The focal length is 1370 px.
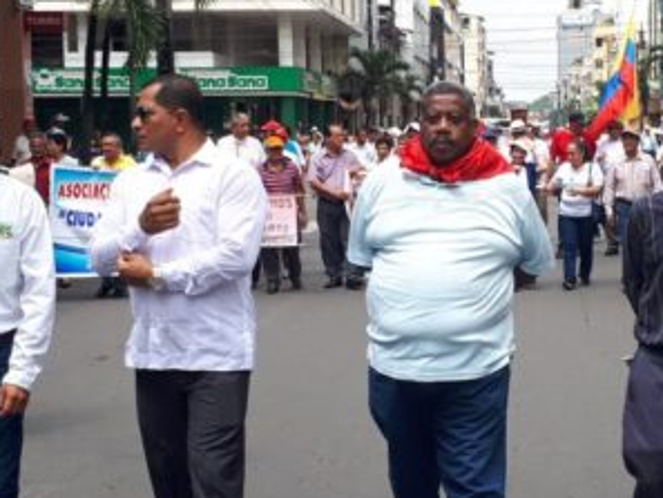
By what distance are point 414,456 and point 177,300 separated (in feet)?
3.31

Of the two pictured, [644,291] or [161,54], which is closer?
[644,291]

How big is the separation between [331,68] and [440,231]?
6039 centimetres

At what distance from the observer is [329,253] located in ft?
52.3

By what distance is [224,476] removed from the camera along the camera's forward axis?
4.61m

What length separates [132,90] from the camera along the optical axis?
24491mm

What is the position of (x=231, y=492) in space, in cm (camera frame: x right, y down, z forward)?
(-33, 81, 461)

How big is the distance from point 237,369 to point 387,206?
2.46 ft

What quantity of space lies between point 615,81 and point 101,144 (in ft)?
41.7

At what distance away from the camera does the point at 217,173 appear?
15.4 ft

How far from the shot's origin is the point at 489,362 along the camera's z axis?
4614mm

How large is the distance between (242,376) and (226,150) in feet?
2.53

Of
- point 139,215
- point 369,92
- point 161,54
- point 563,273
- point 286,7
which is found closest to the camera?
point 139,215

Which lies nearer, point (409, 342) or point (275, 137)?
point (409, 342)

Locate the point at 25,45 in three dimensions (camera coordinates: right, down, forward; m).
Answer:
(-5.57, -3.74, 25.82)

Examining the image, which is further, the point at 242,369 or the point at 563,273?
the point at 563,273

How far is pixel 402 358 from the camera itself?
4.62 meters

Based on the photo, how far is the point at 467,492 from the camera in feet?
15.3

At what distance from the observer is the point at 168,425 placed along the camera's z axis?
15.6ft

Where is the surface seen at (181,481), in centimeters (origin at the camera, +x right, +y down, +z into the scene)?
(-51, 80, 484)

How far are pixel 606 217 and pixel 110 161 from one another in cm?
560

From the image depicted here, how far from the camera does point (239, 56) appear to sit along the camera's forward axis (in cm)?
5450

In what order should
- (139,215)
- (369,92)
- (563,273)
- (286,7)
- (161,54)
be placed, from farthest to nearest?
(369,92) > (286,7) > (161,54) > (563,273) > (139,215)
